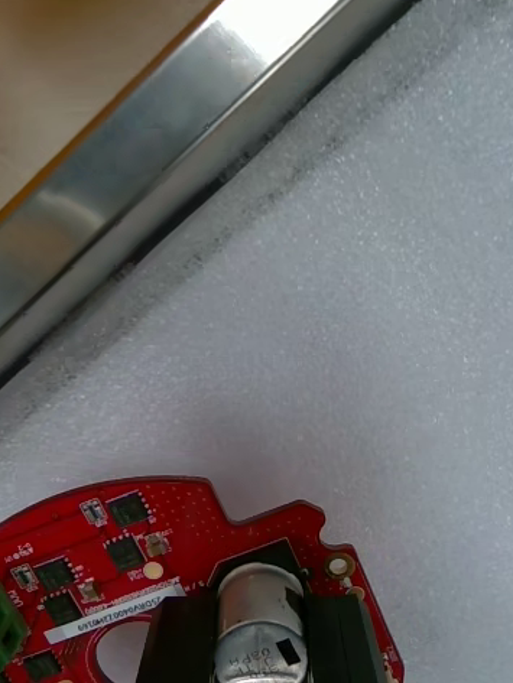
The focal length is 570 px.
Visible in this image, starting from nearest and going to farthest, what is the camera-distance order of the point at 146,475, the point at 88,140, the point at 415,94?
the point at 88,140, the point at 415,94, the point at 146,475

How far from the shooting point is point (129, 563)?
0.385ft

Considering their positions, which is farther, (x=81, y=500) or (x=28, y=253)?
(x=81, y=500)

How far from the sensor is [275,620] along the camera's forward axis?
9.8 cm

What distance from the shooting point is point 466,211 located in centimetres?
10.9

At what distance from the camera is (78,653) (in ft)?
0.39

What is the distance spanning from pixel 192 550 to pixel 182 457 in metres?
0.02

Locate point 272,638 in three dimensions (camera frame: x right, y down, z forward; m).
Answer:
(0.003, 0.051, 0.097)

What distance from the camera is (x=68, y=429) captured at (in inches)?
4.81

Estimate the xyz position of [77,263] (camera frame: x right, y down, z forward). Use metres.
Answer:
(-0.028, -0.012, 0.088)

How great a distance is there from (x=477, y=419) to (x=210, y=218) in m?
0.07

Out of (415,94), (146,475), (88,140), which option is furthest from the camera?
(146,475)

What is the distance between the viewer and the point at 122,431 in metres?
0.12

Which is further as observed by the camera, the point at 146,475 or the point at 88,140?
the point at 146,475

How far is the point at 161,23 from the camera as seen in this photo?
0.10 meters

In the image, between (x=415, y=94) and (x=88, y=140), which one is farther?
(x=415, y=94)

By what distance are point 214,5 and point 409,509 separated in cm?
10.6

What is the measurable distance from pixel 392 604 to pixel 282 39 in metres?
0.12

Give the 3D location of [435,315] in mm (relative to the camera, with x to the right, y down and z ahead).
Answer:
(36, -5, 114)

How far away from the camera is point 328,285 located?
11.3cm

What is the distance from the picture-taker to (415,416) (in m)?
0.12

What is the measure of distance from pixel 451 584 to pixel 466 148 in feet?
0.32

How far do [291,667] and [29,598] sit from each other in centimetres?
5.6
